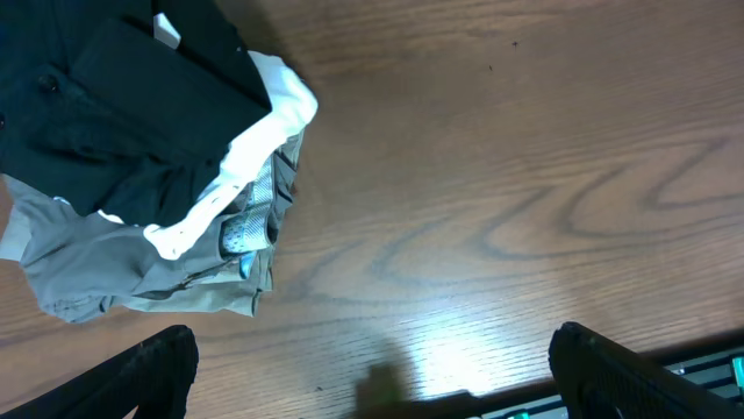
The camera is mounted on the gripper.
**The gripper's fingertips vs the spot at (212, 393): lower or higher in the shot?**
higher

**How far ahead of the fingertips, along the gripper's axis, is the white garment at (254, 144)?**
272 mm

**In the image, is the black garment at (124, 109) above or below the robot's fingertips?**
above

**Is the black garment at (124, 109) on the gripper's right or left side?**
left

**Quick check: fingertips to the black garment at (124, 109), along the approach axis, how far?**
189 mm

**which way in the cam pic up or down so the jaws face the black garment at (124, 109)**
up

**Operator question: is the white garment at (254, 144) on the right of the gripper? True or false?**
false

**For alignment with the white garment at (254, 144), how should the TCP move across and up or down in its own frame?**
left 112 mm, then down 29 mm

